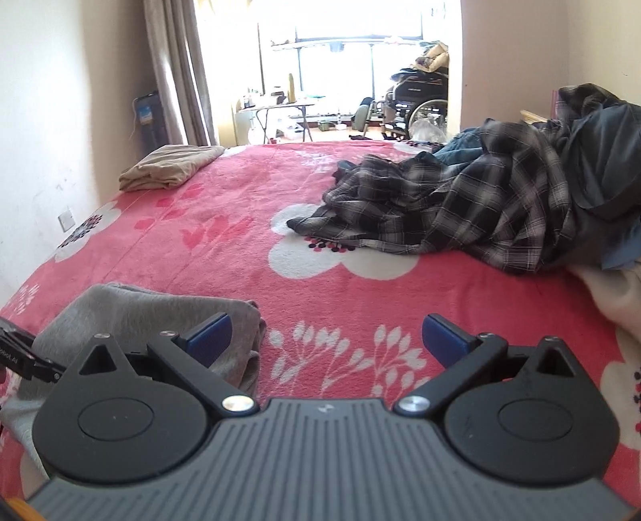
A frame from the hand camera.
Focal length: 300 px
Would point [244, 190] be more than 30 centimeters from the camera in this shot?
yes

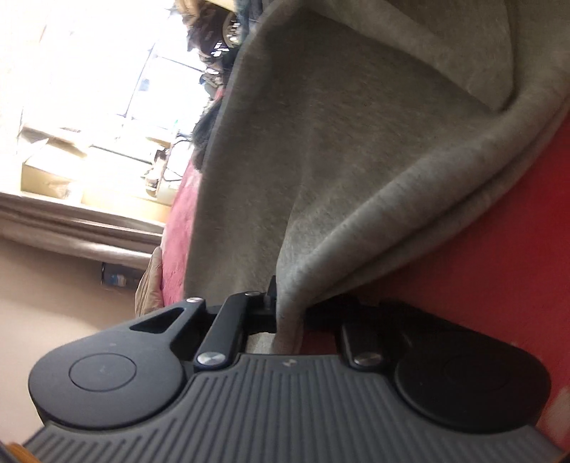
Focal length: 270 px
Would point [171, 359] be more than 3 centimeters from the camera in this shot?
yes

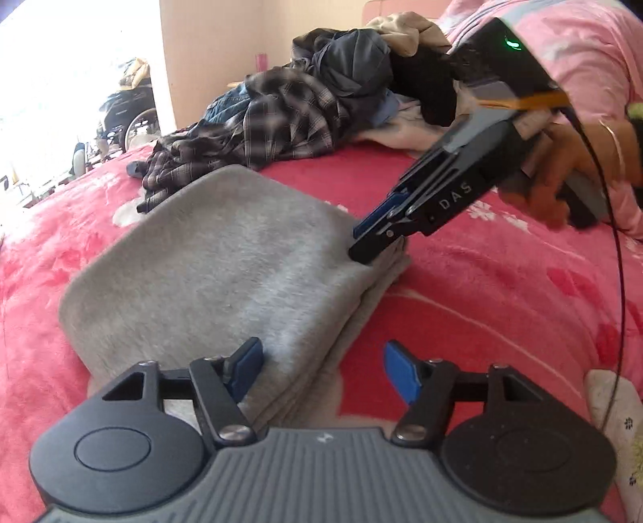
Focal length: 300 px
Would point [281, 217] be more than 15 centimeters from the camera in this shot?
yes

